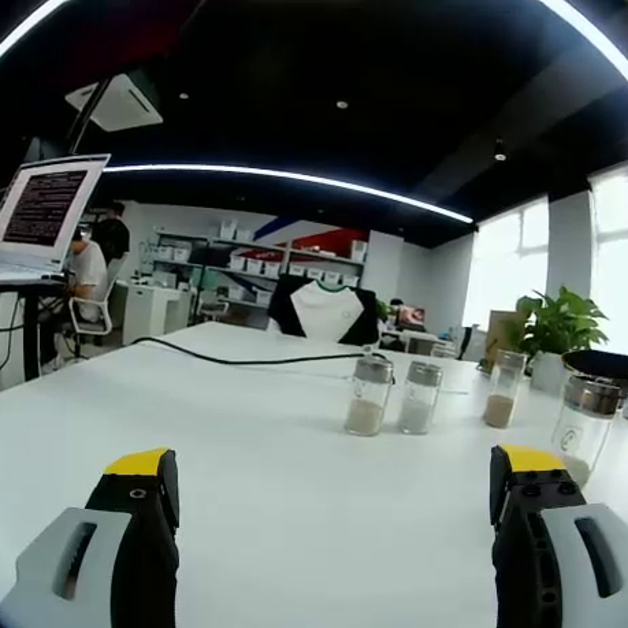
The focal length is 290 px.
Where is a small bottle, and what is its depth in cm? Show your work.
Pixel: (374, 372)
Edge pixels: (353, 393), (387, 399)
Span in pixels = sqrt((387 - 353)^2 + (399 - 393)^2) = 35 px
Actual span: about 4.0 cm
Depth = focal length * actual span / span in pixels = 290 * 4.0 / 35 = 33.1 cm
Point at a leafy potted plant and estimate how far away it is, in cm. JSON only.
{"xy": [556, 327], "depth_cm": 74.8}
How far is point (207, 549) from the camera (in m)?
0.12
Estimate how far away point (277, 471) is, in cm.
22.1
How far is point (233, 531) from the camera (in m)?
0.14
